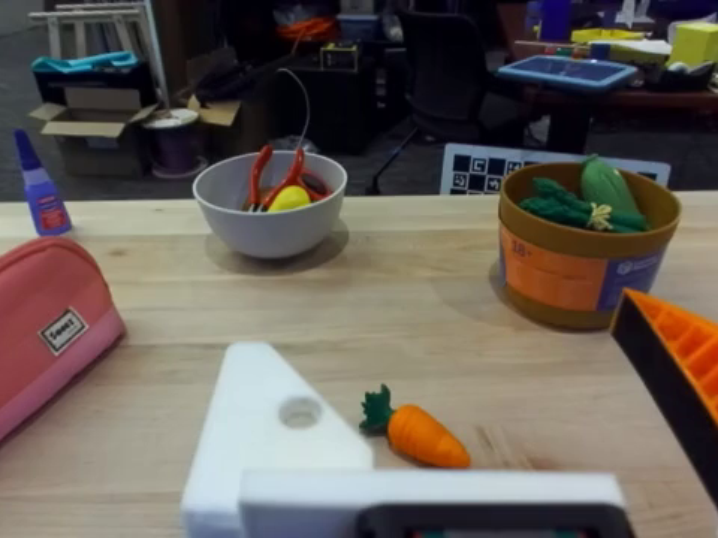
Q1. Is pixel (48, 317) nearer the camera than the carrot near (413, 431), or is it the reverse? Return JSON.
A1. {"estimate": "carrot near (413, 431)"}

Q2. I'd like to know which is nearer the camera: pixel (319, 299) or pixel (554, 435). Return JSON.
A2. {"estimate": "pixel (554, 435)"}

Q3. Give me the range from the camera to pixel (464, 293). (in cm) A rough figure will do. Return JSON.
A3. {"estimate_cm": 50}

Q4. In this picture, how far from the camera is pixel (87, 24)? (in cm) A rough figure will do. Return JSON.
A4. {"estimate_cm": 324}

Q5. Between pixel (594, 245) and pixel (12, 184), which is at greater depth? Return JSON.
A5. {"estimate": "pixel (12, 184)"}

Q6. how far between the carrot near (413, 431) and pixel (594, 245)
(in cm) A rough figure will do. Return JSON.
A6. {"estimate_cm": 19}

